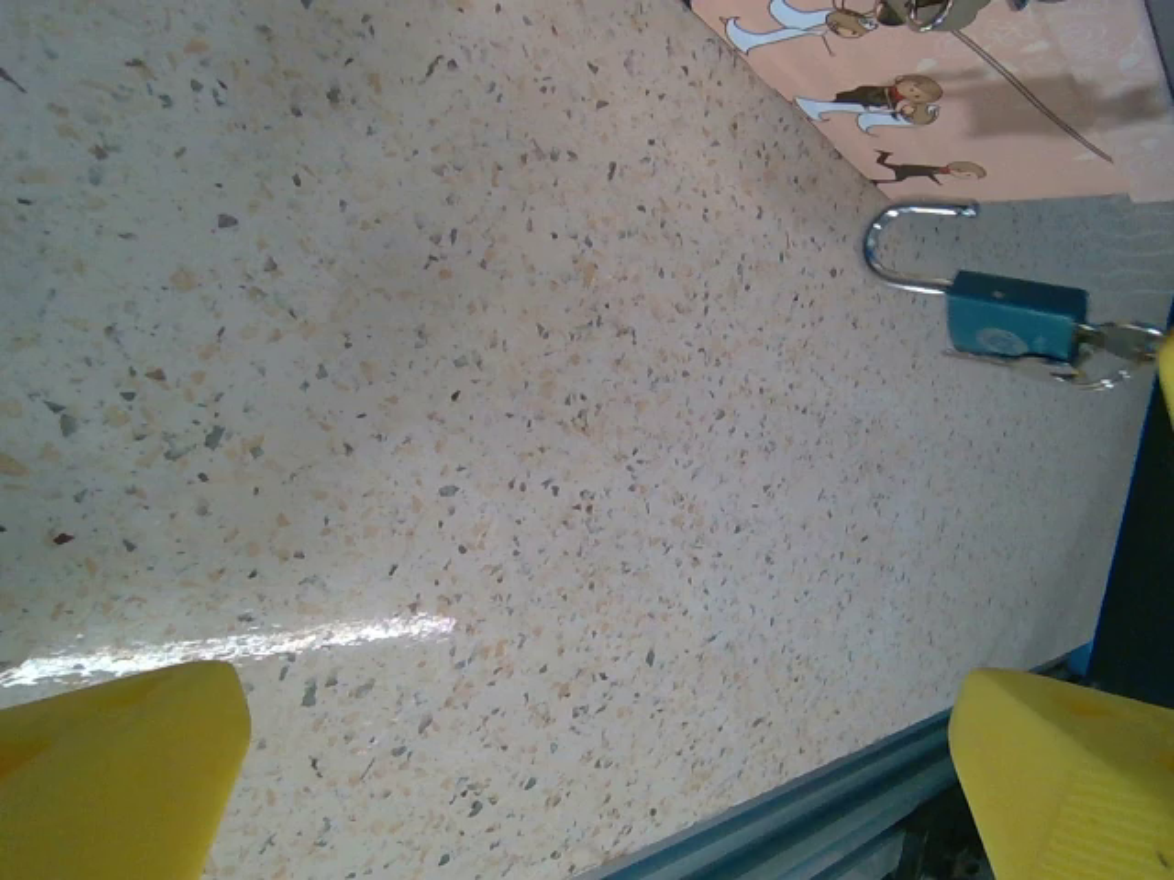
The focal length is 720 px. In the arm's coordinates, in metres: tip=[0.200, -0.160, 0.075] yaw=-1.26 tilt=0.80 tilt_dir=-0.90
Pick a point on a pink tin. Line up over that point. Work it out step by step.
Pink tin: at (1101, 110)
Going straight down, the gripper lands at: (365, 562)
Error right in the image ≈ 0.156 m
Error up in the image ≈ 0.093 m
Image right, in the arm's axes = (cos(yaw), sin(yaw)) = (cos(-1.26), sin(-1.26)) = (0.306, -0.952)
Image up, in the arm's axes = (-sin(yaw), cos(yaw)) = (0.952, 0.306)
Move = error right · image right + error up · image up = 0.156 · (0.306, -0.952) + 0.093 · (0.952, 0.306) = (0.136, -0.120) m
Target = tip + move = (0.200, -0.160) + (0.136, -0.120) = (0.336, -0.280) m
Distance to move = √(0.136² + (-0.120)²) = 0.181 m
Lined up to begin with (within 0.02 m)? 0.181 ≥ 0.02, so no
